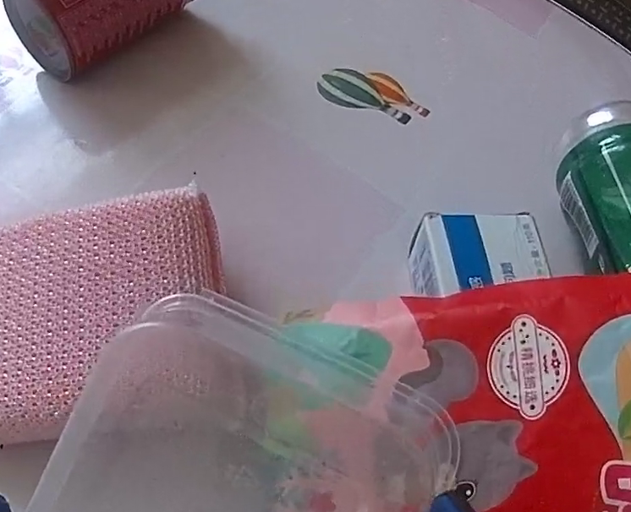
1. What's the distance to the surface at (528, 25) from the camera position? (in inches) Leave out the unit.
12.5
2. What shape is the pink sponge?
Rectangular block
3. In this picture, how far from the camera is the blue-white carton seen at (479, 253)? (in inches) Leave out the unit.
7.0
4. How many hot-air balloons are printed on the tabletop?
Two
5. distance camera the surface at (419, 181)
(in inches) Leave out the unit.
9.2
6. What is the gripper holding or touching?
It seems to be touching the clear plastic container, though little of the gripper is visible.
